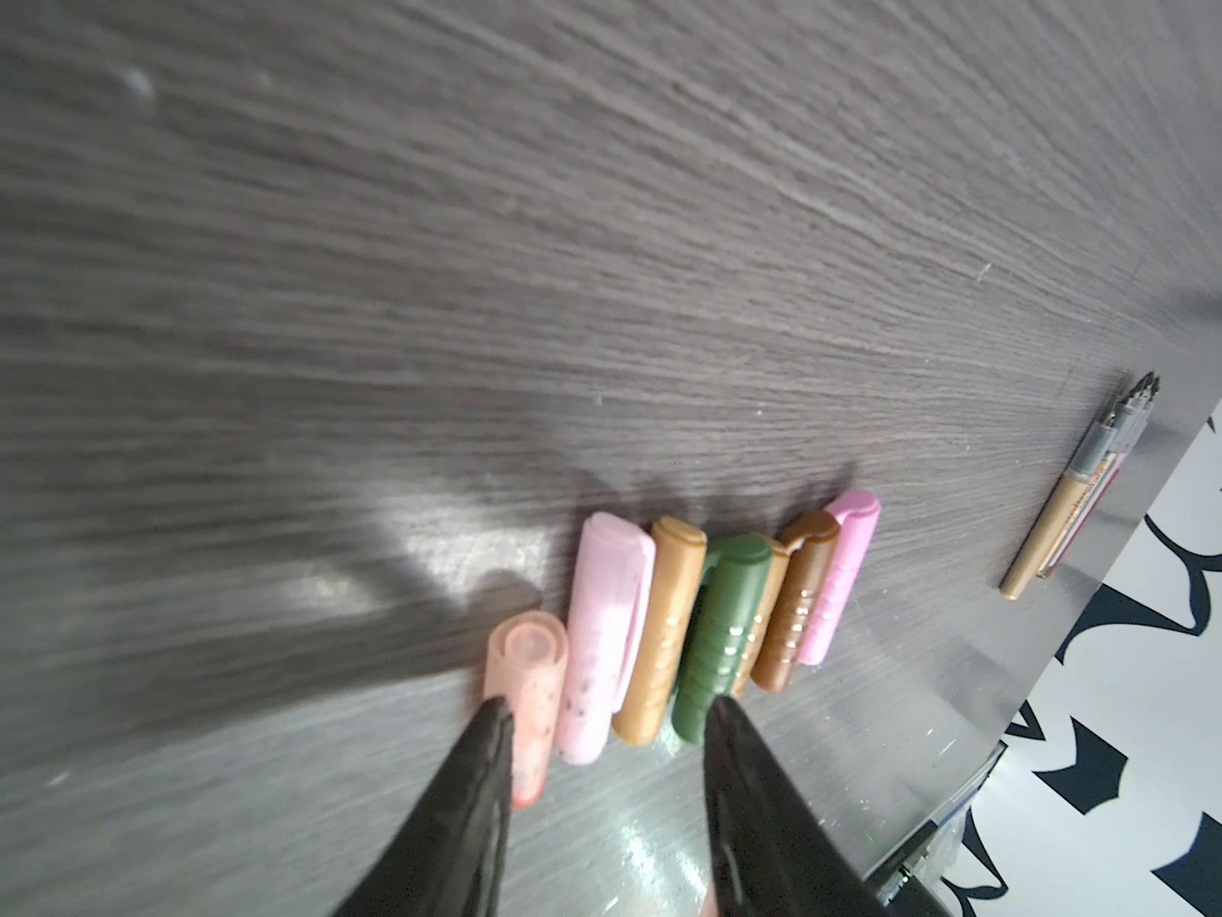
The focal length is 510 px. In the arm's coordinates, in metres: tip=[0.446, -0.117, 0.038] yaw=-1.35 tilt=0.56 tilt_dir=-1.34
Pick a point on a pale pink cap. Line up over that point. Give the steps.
Pale pink cap: at (528, 641)
Spot straight below the gripper: (567, 682)
Error right in the image: about -0.006 m
Error up in the image: about 0.009 m
Image right, in the arm's axes = (cos(yaw), sin(yaw)) = (cos(-1.35), sin(-1.35)) = (0.219, -0.976)
Image up, in the arm's axes = (-sin(yaw), cos(yaw)) = (0.976, 0.219)
Move = error right * image right + error up * image up = -0.006 * (0.219, -0.976) + 0.009 * (0.976, 0.219) = (0.007, 0.008) m
Goal = tip + move = (0.446, -0.117) + (0.007, 0.008) = (0.453, -0.109) m
Length of the move = sqrt(0.007^2 + 0.008^2) = 0.011 m
Already lined up (within 0.02 m)? 0.011 < 0.02, so yes
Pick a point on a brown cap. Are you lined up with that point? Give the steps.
Brown cap: at (813, 533)
Spot straight below the gripper: (567, 682)
Error right in the image: about 0.078 m
Error up in the image: about 0.002 m
Image right, in the arm's axes = (cos(yaw), sin(yaw)) = (cos(-1.35), sin(-1.35)) = (0.219, -0.976)
Image up, in the arm's axes = (-sin(yaw), cos(yaw)) = (0.976, 0.219)
Move = error right * image right + error up * image up = 0.078 * (0.219, -0.976) + 0.002 * (0.976, 0.219) = (0.019, -0.076) m
Goal = tip + move = (0.446, -0.117) + (0.019, -0.076) = (0.465, -0.193) m
Length of the move = sqrt(0.019^2 + (-0.076)^2) = 0.078 m
Lined up (within 0.02 m)? 0.078 >= 0.02, so no
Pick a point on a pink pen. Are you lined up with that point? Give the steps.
Pink pen: at (614, 555)
Spot straight below the gripper: (567, 682)
Error right in the image: about 0.011 m
Error up in the image: about 0.025 m
Image right, in the arm's axes = (cos(yaw), sin(yaw)) = (cos(-1.35), sin(-1.35)) = (0.219, -0.976)
Image up, in the arm's axes = (-sin(yaw), cos(yaw)) = (0.976, 0.219)
Move = error right * image right + error up * image up = 0.011 * (0.219, -0.976) + 0.025 * (0.976, 0.219) = (0.027, -0.005) m
Goal = tip + move = (0.446, -0.117) + (0.027, -0.005) = (0.473, -0.122) m
Length of the move = sqrt(0.027^2 + (-0.005)^2) = 0.027 m
Lined up (within 0.02 m)? 0.027 >= 0.02, so no
